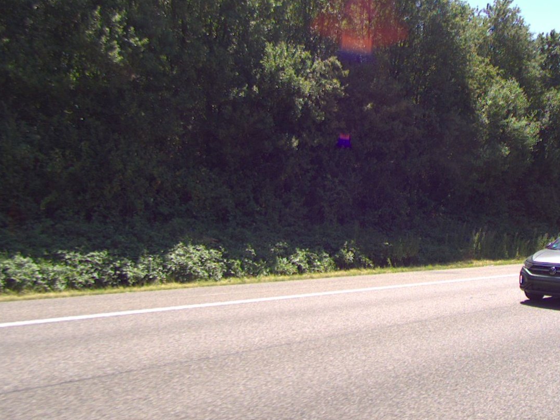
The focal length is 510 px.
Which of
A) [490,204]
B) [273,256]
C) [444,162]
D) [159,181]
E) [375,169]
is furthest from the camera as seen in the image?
[490,204]

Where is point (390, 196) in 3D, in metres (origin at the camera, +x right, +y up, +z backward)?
(5.43, 0.64, -24.96)

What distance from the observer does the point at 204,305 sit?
31.9ft

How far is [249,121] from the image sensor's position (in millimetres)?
20204

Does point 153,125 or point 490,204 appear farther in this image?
point 490,204

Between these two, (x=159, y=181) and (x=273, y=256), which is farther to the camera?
(x=159, y=181)

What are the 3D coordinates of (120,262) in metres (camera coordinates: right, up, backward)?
(-4.40, -1.41, -14.73)

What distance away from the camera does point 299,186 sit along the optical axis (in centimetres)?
2238

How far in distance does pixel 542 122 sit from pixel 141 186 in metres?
26.9

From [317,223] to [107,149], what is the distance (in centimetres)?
810

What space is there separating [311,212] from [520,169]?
58.8ft

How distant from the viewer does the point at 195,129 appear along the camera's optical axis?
2377 cm

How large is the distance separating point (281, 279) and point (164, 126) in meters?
7.60

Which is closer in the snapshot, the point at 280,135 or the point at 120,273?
the point at 120,273

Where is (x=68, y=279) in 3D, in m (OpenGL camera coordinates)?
(-5.34, -1.72, -13.60)

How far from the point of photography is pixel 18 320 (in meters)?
8.49

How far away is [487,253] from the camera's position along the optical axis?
24294mm

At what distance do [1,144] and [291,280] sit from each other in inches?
348

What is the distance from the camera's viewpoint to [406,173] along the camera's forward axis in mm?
28188

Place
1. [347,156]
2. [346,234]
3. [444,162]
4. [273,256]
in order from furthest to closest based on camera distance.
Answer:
[444,162], [347,156], [346,234], [273,256]

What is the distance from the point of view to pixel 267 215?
21.0 m

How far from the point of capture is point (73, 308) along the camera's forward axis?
372 inches

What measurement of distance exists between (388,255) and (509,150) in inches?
437
